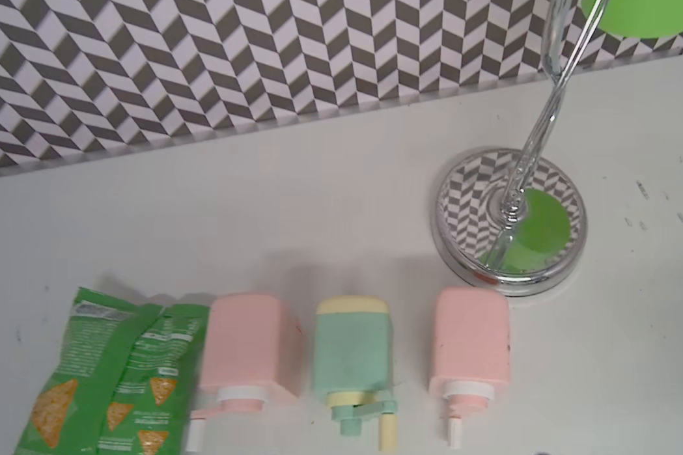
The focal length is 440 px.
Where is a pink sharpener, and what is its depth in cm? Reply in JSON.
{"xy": [470, 314], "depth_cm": 31.1}
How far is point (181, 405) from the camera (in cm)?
33.9
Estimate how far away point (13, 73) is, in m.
0.42
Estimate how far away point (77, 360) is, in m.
0.34
